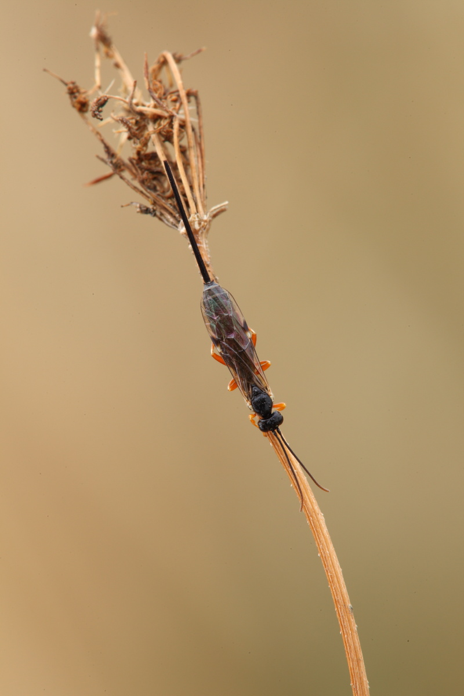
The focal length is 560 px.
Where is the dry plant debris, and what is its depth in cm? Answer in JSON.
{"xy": [150, 136], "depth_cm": 3.1}
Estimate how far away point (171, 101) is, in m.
0.032
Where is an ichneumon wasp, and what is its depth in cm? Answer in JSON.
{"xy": [238, 349], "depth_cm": 3.7}
